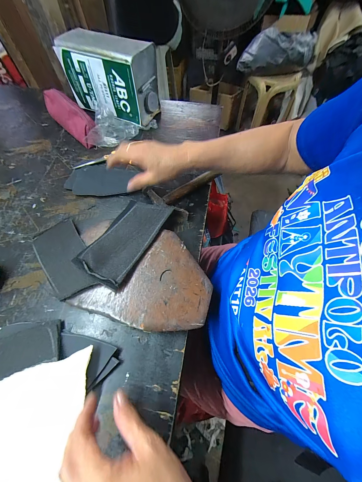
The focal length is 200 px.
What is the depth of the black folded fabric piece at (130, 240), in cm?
36.3
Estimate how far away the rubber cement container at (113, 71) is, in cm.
54.7
